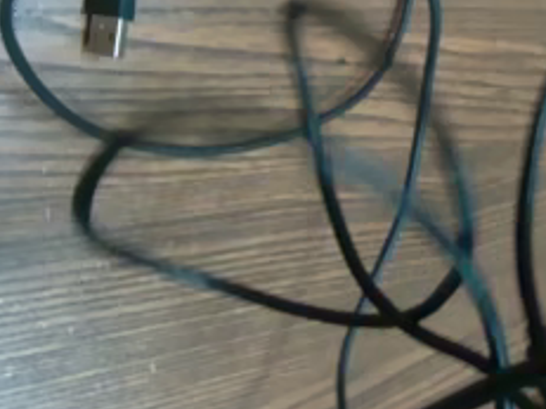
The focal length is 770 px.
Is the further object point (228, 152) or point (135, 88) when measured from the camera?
point (228, 152)

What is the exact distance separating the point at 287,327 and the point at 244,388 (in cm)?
3.3

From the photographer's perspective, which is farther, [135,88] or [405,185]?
[405,185]

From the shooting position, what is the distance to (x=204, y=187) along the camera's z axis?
0.316m

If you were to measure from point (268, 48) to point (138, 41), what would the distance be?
0.175 ft

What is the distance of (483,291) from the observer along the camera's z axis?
424 millimetres

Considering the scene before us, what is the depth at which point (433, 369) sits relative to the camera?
414 mm

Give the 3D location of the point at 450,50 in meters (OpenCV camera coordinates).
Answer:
(0.087, -0.075, 0.373)

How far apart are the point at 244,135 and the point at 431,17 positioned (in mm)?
113

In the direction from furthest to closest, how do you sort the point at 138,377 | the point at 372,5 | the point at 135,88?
1. the point at 372,5
2. the point at 138,377
3. the point at 135,88

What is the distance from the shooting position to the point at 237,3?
30.8 cm

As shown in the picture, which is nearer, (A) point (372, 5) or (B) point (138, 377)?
(B) point (138, 377)

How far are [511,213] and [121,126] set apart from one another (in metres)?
0.233

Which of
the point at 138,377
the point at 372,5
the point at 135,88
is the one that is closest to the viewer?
the point at 135,88

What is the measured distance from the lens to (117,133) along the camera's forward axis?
0.960 feet

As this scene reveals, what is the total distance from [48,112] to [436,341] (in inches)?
9.16

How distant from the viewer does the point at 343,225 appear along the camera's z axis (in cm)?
35.9

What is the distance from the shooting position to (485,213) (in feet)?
1.353

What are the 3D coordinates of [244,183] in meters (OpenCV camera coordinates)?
(-0.010, -0.008, 0.326)

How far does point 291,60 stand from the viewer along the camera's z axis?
0.326 m

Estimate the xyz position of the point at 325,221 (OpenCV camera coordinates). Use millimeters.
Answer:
(24, 8, 352)

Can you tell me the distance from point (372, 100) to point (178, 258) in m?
0.113

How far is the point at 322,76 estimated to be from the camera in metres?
0.336
